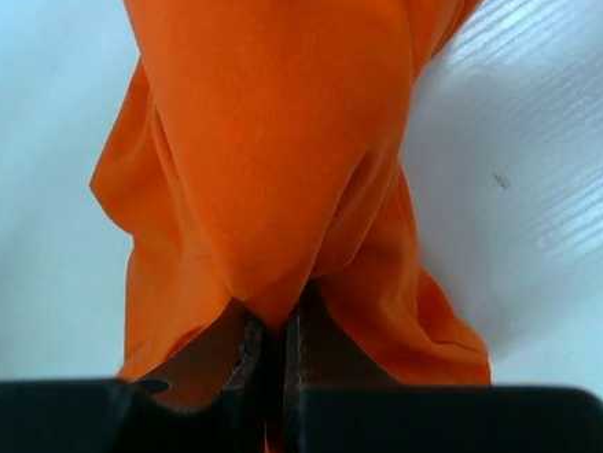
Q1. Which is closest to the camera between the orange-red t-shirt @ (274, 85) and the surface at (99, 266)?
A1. orange-red t-shirt @ (274, 85)

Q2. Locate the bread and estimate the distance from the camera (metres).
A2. bread not found

